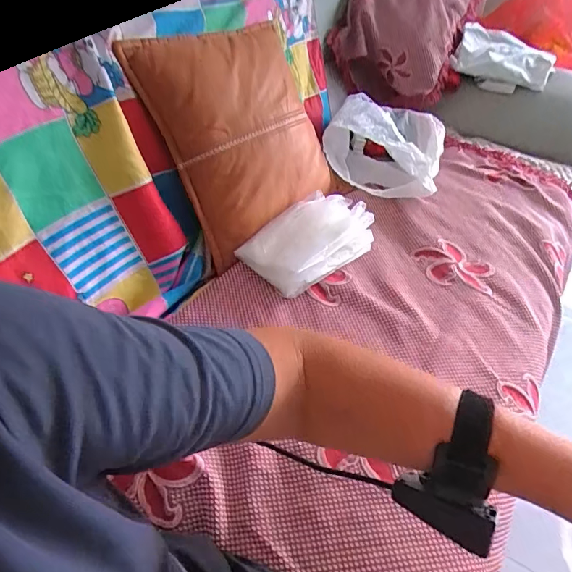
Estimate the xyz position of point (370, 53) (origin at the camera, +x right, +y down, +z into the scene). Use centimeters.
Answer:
(22.8, -62.8, 118.6)

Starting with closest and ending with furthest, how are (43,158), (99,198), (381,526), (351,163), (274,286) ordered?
(381,526) → (43,158) → (99,198) → (274,286) → (351,163)

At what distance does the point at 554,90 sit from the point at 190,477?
1.335 metres

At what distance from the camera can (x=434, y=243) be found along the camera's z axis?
860 mm

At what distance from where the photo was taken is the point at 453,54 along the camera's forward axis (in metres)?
1.186

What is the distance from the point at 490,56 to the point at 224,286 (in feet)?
3.185

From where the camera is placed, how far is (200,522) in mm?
532

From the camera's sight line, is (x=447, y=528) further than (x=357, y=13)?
No

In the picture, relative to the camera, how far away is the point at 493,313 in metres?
0.771

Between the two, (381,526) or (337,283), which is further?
(337,283)

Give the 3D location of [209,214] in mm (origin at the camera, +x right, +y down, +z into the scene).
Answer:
(-137, -128, 784)

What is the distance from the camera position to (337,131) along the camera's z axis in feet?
3.116

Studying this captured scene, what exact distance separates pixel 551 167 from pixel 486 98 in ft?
0.981

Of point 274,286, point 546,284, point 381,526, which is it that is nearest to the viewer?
point 381,526

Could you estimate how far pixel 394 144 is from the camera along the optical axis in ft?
3.183

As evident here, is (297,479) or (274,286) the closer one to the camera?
(297,479)

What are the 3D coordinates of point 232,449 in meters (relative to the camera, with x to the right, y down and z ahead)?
(-0.068, 0.209, 0.561)

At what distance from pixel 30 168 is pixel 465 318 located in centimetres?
70.6

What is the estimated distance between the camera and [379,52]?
3.926ft

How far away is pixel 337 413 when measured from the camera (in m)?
0.298

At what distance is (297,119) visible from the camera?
0.850 meters

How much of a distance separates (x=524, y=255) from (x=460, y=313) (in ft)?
0.798

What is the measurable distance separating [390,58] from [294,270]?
0.822 metres
